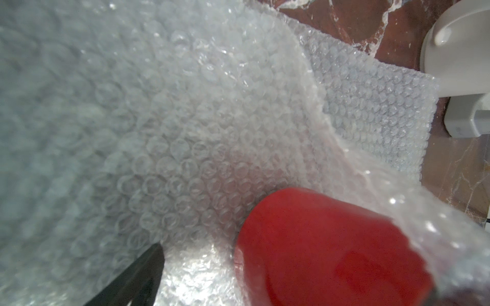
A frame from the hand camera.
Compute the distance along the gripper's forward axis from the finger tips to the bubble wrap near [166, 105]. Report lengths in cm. The forward distance from the fingertips along the gripper's pointing direction to the bubble wrap near [166, 105] is 3.0 cm.
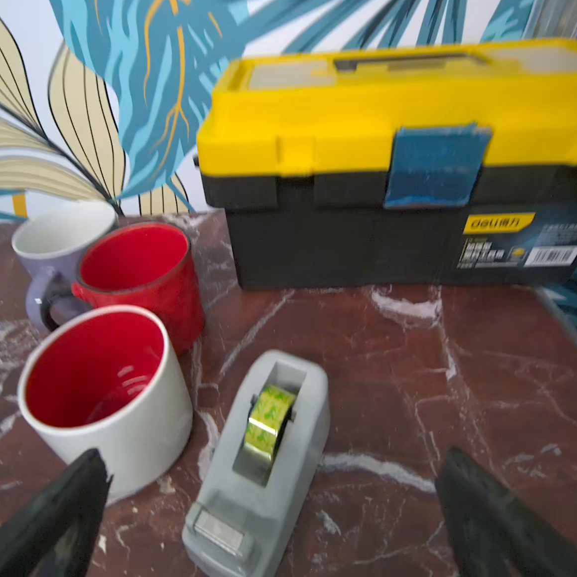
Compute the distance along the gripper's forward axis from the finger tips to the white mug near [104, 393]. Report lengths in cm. The forward distance from the fingertips along the gripper's pointing direction to the white mug near [104, 393] is 13.0 cm.
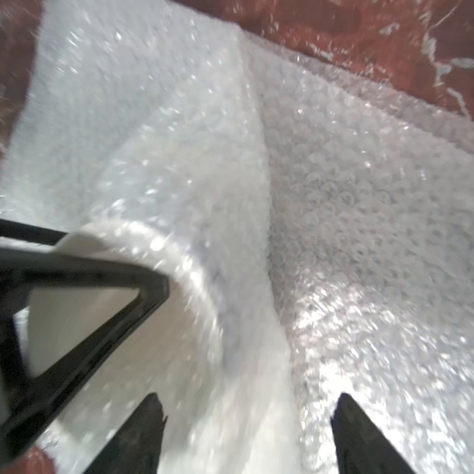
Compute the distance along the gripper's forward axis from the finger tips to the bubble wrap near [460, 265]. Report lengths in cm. The forward distance from the fingertips along the gripper's pointing direction to the bubble wrap near [460, 265] is 6.9 cm.
